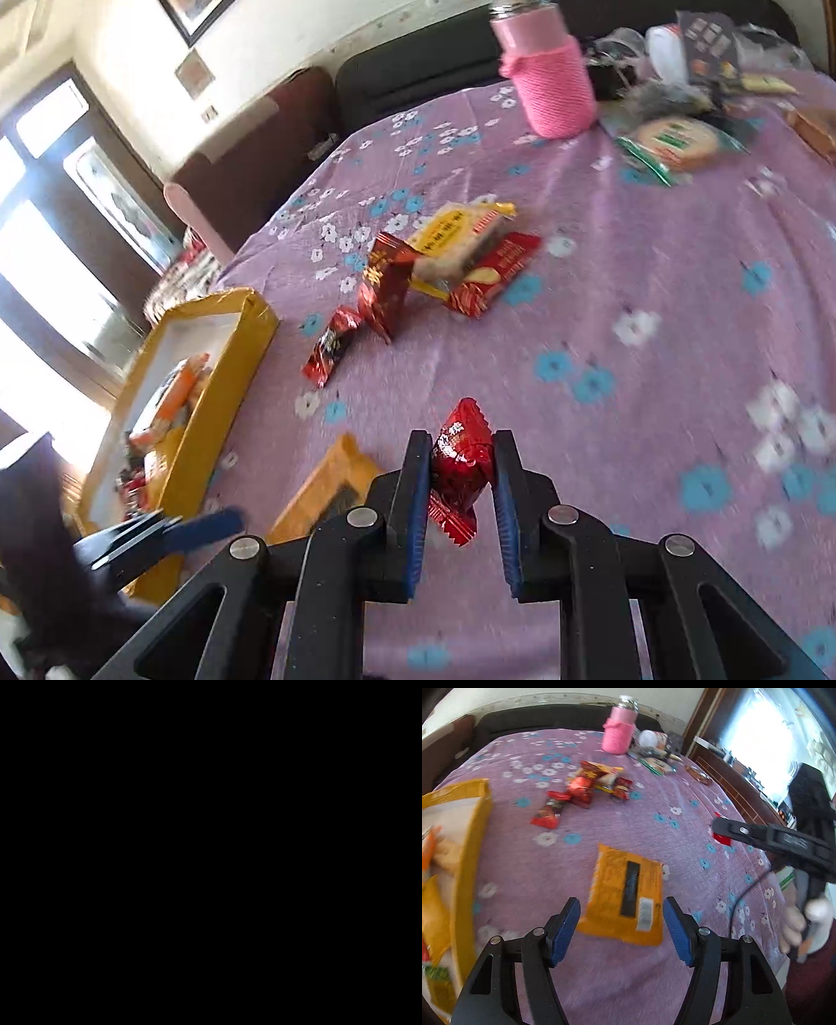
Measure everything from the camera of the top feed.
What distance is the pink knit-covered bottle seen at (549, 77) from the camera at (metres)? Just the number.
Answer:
0.299
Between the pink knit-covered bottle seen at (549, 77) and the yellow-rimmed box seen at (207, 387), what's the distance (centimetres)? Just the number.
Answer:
42.1
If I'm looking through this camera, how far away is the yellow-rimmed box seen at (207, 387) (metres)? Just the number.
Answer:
0.297
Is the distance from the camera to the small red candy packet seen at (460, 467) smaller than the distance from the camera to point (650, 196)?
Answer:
Yes.
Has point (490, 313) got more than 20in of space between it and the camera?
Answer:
No.
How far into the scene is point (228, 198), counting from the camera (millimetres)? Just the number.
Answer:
1298
